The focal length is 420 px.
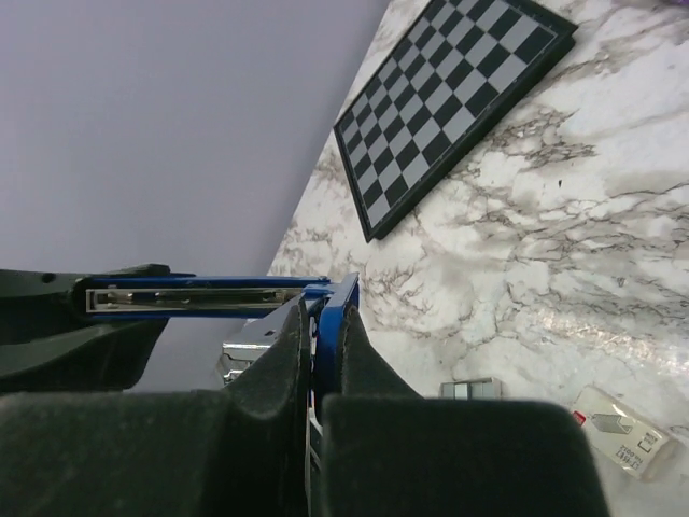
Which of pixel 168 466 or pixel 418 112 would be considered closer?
pixel 168 466

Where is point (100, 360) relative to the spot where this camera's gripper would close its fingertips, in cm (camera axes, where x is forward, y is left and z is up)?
(12.0, 15.3, -4.4)

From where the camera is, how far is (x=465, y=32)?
0.539 meters

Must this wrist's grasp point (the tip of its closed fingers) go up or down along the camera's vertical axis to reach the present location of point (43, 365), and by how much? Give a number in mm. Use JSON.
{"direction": "down", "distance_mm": 44}

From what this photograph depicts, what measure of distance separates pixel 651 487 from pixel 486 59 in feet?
1.438

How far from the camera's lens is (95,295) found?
0.253 metres

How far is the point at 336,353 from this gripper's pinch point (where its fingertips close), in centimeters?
4.4

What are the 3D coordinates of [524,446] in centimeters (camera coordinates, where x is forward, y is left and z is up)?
(3.1, -1.3, -1.4)

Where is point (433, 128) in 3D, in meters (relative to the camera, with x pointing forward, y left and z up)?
(0.521, -0.106, 0.163)

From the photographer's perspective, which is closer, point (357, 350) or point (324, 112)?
point (357, 350)

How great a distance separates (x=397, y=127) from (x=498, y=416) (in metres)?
0.592

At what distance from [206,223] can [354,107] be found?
0.340m

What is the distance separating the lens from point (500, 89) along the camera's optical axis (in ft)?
1.474

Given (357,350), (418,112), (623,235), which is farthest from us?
(418,112)

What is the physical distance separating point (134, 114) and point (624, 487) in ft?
2.538

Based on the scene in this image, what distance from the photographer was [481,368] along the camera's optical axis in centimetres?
37.1

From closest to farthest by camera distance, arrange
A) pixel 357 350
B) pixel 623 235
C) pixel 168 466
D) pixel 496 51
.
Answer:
pixel 168 466, pixel 357 350, pixel 623 235, pixel 496 51

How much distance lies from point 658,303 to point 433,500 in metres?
0.324

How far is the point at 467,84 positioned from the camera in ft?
1.633

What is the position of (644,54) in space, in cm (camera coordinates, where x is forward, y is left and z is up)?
(35.4, -25.1, 17.5)

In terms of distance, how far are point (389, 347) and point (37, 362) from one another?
32.5cm

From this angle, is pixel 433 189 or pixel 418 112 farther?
pixel 418 112

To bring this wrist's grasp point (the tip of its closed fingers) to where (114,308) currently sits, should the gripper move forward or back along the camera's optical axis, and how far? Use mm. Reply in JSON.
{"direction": "forward", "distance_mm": 99}

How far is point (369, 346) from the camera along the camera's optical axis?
10.5 centimetres

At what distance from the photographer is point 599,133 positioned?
361 millimetres

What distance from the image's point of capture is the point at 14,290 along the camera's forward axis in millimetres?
274

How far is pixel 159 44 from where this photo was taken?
68.4cm
